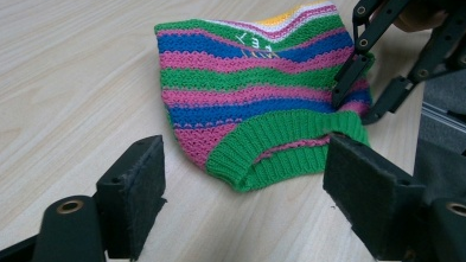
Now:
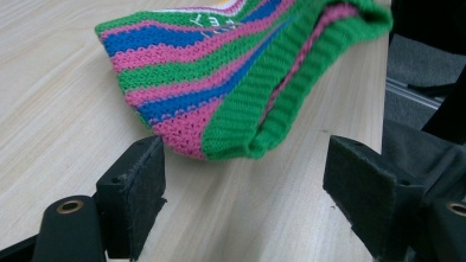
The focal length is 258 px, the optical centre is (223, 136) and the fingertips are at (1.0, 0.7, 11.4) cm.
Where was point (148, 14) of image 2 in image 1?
[201, 23]
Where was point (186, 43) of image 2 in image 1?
[226, 55]
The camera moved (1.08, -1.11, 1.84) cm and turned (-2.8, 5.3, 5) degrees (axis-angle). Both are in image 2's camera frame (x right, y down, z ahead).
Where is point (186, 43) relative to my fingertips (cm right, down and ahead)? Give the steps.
Match in image 1: (226, 55)
Lens distortion: small
Corrected for the turn = (226, 55) rotated by (2.8, -5.3, -5) degrees = (194, 42)
Shift in x = 194 - 186 = 8 px, too small to triangulate
Depth ≈ 16.9 cm
Right of the camera = (x - centre x) * depth / focal length = (186 - 223) * 16.9 / 258 = -2.4 cm
Down from the camera = (y - centre y) * depth / focal length = (43 - 136) * 16.9 / 258 = -6.1 cm
From the fingertips = (right, down, depth) - fingertips = (-2.4, -6.1, 16.9) - (1.0, 0.7, 11.4) = (-3.4, -6.8, 5.5) cm
Between the fingers? no
